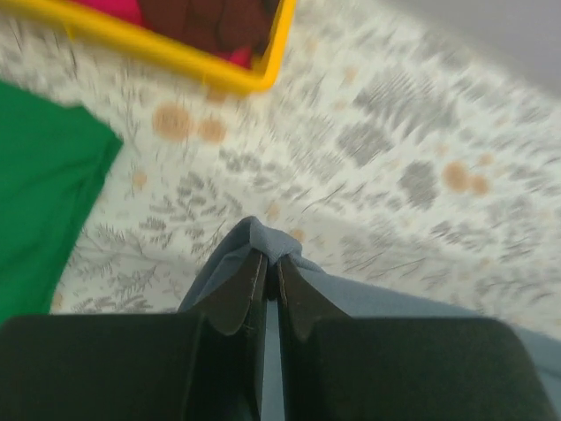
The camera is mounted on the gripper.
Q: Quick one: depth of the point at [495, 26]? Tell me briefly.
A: Looks like 18.6 in.
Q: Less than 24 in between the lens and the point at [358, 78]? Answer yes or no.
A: Yes.
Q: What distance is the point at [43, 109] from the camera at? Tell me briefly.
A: About 11.7 in from the camera.
